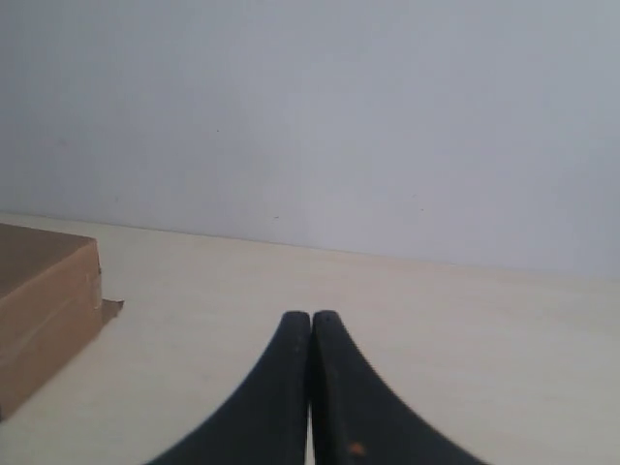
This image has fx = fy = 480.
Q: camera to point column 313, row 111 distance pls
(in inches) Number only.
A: 25.0
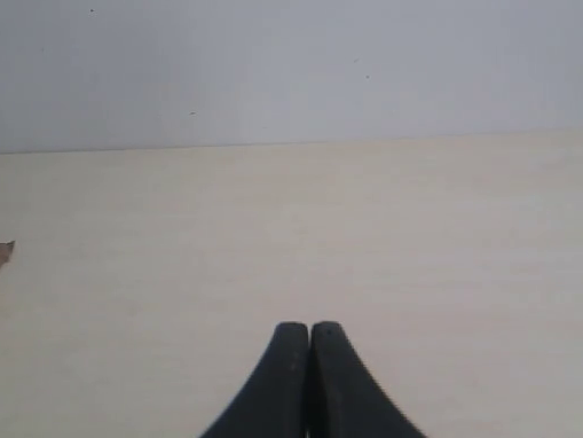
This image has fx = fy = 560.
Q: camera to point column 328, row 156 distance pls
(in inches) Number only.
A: 25.8
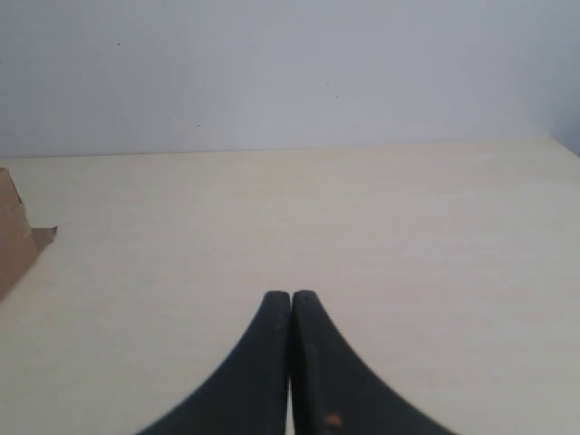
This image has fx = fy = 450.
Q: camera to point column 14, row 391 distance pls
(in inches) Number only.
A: 13.0
